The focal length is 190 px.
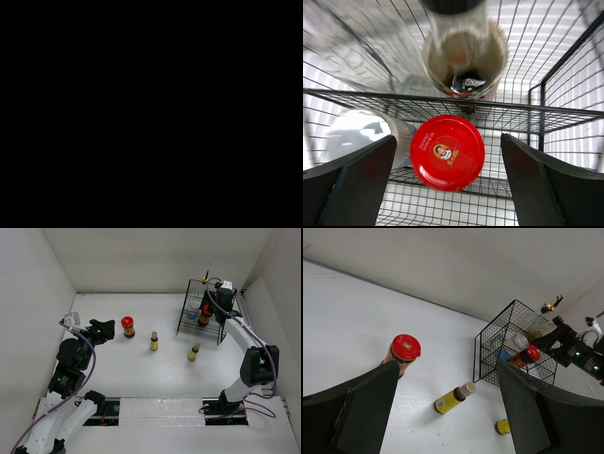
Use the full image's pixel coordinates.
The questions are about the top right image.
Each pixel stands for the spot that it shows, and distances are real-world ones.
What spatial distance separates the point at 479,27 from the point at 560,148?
28.5cm

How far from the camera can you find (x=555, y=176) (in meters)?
0.070

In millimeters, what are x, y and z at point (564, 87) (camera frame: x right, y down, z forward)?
(196, -47, 327)

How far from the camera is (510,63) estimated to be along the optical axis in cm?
34.5

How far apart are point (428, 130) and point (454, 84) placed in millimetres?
48

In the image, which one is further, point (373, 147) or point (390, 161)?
point (390, 161)

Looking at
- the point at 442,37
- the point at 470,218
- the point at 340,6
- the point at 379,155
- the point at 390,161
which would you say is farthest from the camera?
the point at 340,6

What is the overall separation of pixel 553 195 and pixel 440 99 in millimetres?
98

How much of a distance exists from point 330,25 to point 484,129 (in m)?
0.375

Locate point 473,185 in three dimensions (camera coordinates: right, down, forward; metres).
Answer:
(0.032, 0.119, 0.310)

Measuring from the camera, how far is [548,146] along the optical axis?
30.9 centimetres

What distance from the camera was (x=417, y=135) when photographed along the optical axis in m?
0.162

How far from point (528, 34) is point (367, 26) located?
0.334m

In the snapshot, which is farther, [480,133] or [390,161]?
[480,133]

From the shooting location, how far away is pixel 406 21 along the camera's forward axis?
0.396 meters

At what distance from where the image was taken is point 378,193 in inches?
4.57

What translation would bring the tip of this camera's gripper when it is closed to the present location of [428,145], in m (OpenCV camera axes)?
(-0.017, 0.008, 0.011)

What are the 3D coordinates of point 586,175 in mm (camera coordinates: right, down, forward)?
(43, 20, 61)

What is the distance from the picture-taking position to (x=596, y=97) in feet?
1.040

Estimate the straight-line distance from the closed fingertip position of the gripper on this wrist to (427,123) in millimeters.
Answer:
27

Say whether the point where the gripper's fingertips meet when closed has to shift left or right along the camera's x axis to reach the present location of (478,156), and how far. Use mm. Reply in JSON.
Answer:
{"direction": "right", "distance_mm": 25}

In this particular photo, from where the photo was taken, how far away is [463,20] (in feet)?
0.262

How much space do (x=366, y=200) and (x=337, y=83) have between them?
14.11 inches

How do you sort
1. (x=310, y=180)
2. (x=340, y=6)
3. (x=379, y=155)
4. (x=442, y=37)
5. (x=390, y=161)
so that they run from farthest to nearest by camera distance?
(x=340, y=6), (x=390, y=161), (x=379, y=155), (x=442, y=37), (x=310, y=180)

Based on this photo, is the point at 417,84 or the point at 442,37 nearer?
the point at 442,37

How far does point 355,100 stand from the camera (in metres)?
0.182

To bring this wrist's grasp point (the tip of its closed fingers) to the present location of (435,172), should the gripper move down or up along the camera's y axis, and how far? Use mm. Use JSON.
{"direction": "down", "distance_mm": 30}
